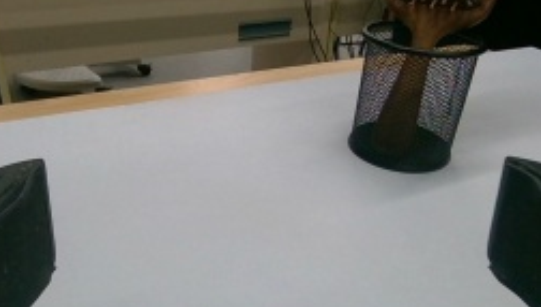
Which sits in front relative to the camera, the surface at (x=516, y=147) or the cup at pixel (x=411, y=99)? Looking at the surface at (x=516, y=147) and the cup at pixel (x=411, y=99), the camera sits closer to the cup at pixel (x=411, y=99).
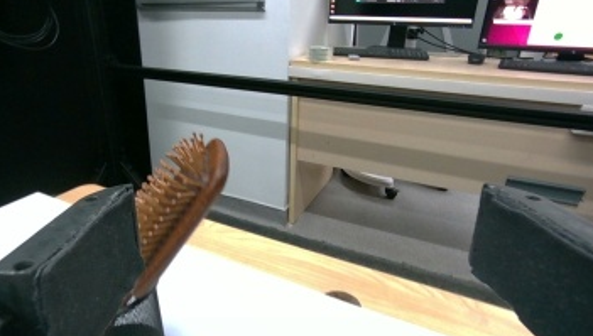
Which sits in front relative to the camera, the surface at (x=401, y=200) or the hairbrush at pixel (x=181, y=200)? Looking at the surface at (x=401, y=200) and the hairbrush at pixel (x=181, y=200), the camera sits closer to the hairbrush at pixel (x=181, y=200).
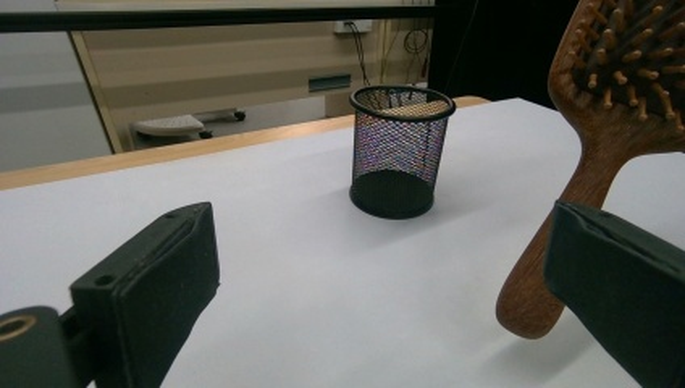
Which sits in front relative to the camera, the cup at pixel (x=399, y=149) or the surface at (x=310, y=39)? Looking at the cup at pixel (x=399, y=149) and the surface at (x=310, y=39), the camera sits closer to the cup at pixel (x=399, y=149).
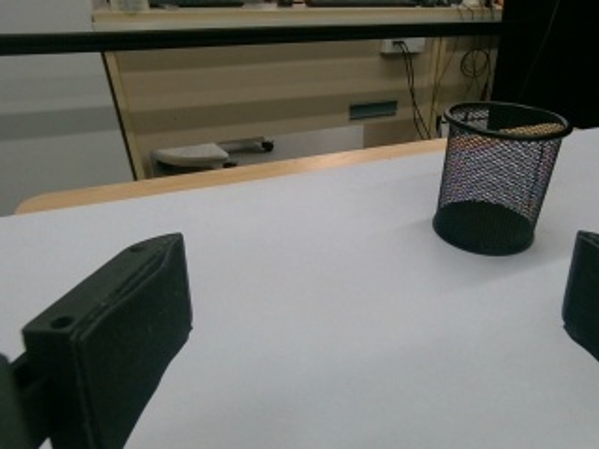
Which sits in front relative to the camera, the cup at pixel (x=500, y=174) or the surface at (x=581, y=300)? Looking at the cup at pixel (x=500, y=174) and the surface at (x=581, y=300), the camera sits closer to the surface at (x=581, y=300).
